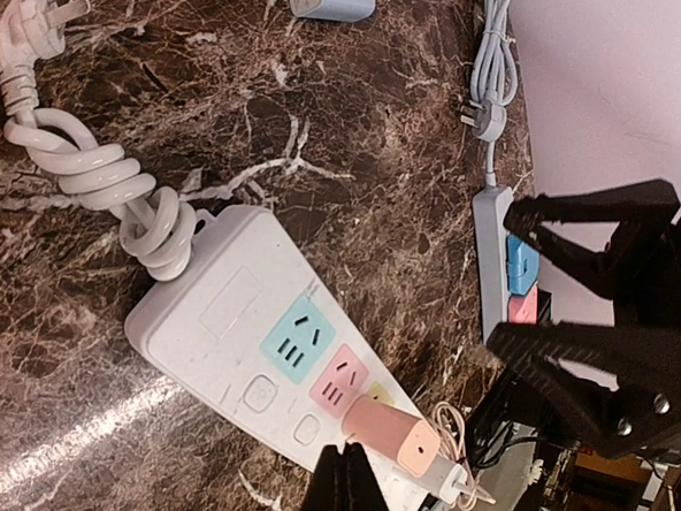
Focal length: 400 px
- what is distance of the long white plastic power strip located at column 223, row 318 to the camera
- Roughly 14.9 cm from the viewpoint.
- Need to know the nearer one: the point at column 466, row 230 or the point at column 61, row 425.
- It's the point at column 61, row 425.
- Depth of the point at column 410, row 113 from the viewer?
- 27.2 cm or so.
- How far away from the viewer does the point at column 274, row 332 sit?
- That's 16.8 cm.
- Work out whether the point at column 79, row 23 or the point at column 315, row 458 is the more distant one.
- The more distant is the point at column 315, row 458.
